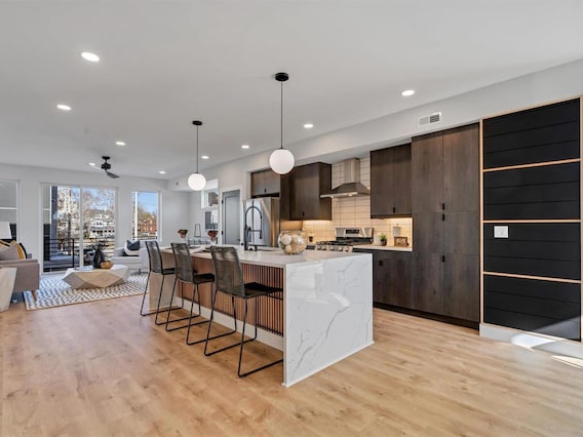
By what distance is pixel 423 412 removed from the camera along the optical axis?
6.69ft

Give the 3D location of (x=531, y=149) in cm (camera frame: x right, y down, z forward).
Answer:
(240, -69, 316)

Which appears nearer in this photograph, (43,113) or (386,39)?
(386,39)

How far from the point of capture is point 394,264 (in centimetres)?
439

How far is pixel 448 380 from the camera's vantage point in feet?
8.08

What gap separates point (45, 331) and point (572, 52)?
6.03m

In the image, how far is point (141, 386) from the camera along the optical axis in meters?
2.36

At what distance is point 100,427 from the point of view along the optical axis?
187cm

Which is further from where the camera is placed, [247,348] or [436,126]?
[436,126]

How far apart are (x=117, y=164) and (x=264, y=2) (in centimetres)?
661

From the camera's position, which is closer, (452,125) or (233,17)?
(233,17)

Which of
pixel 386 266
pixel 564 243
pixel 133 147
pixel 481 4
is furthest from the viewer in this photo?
pixel 133 147

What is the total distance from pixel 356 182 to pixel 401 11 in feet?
10.8

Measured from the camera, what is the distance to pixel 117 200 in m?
8.80

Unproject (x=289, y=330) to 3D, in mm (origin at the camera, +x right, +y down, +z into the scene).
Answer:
(-12, 859, 2400)

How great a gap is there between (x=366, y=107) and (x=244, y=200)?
340cm

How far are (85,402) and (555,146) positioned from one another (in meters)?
4.47

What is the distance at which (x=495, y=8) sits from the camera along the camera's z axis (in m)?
2.22

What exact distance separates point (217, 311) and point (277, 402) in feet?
6.34

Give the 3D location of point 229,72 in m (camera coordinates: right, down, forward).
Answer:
(-0.61, -1.43, 3.06)

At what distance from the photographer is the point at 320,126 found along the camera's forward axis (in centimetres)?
479

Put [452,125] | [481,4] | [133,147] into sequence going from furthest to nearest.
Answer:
[133,147], [452,125], [481,4]

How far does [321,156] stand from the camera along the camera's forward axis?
5314mm
